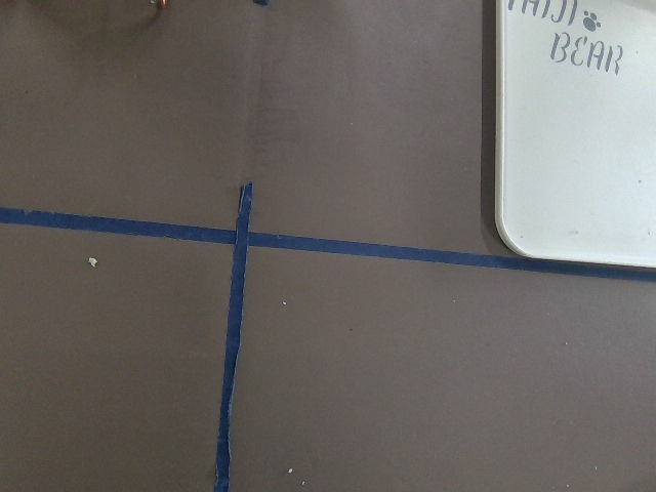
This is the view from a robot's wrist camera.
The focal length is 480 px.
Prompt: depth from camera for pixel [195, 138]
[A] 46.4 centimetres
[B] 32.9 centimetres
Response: [B]

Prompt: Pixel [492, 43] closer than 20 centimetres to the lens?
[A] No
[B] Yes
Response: [A]

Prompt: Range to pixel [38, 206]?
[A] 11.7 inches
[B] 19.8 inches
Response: [A]

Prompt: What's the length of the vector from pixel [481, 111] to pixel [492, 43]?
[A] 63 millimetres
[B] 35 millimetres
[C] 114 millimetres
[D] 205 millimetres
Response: [A]

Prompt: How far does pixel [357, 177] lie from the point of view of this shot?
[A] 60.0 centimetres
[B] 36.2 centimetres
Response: [B]

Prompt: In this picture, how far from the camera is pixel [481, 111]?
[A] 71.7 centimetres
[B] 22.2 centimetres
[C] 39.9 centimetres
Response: [C]

